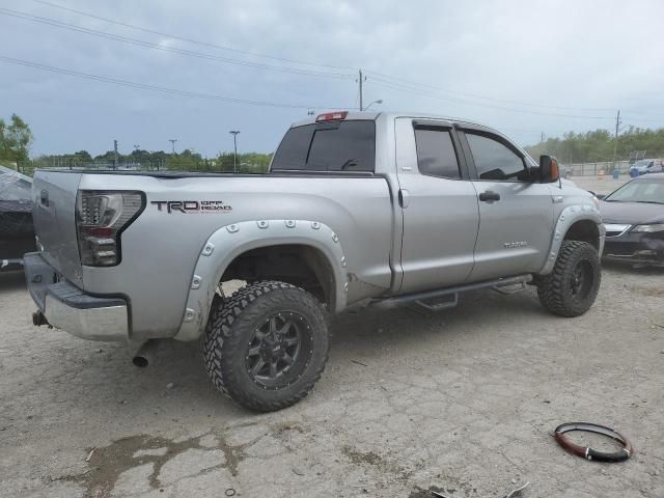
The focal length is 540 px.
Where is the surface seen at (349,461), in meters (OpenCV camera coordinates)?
(0.09, 1.10, 2.80)

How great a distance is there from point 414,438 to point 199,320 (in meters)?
1.38

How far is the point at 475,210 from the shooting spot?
4.35 metres

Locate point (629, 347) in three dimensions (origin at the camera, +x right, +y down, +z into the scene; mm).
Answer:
(2512, 829, 4562)

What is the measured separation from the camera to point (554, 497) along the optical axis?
8.13 feet

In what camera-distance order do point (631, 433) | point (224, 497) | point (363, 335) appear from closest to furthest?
point (224, 497), point (631, 433), point (363, 335)

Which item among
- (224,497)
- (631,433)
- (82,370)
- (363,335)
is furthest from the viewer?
(363,335)

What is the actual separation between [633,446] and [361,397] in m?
1.58

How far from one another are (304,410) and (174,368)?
1.24m

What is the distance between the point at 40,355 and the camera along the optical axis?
440 centimetres

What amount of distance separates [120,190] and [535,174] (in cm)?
355

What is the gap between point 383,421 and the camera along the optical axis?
3229 millimetres

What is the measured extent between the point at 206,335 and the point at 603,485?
7.30 ft

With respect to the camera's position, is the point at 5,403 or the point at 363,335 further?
the point at 363,335

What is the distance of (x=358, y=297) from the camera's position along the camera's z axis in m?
3.86

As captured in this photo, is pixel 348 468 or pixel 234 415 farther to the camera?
pixel 234 415

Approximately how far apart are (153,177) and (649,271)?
7561 millimetres

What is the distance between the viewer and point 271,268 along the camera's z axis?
376cm

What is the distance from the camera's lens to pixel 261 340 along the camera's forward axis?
324 centimetres

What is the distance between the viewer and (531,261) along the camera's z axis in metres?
4.94

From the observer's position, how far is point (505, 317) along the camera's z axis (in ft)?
17.9

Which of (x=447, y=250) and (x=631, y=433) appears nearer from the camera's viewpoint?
(x=631, y=433)

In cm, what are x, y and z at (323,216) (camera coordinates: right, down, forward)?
(-6, -21, 342)
